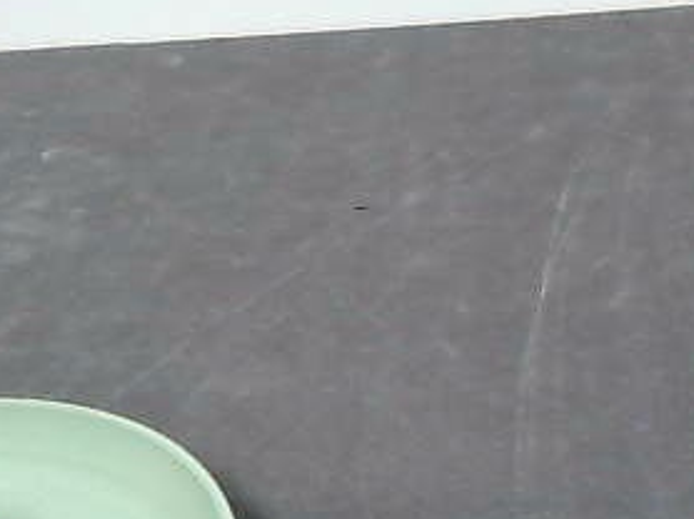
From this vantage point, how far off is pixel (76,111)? about 26.5 inches
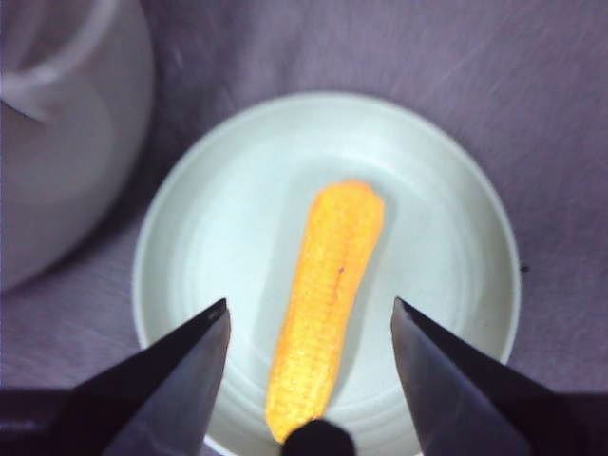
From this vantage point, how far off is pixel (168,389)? about 3.3 inches
